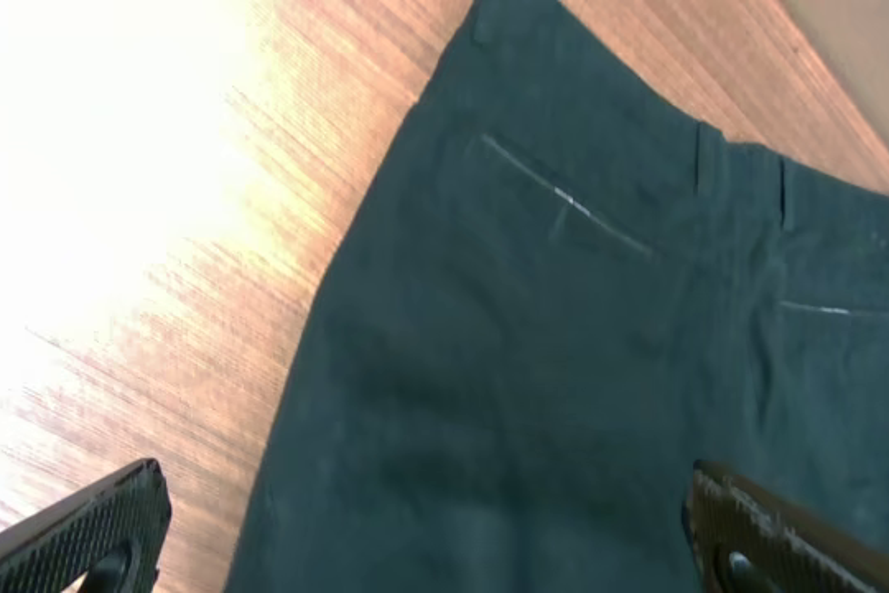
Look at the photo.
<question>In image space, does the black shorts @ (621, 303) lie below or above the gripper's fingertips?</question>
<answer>Above.</answer>
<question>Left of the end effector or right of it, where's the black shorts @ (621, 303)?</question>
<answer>Right.</answer>
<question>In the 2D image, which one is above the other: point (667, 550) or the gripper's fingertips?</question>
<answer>The gripper's fingertips.</answer>
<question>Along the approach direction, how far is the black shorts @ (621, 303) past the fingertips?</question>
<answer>20.3 cm.</answer>
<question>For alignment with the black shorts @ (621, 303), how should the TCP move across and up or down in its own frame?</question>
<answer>Right 11.0 cm, then down 6.6 cm.</answer>
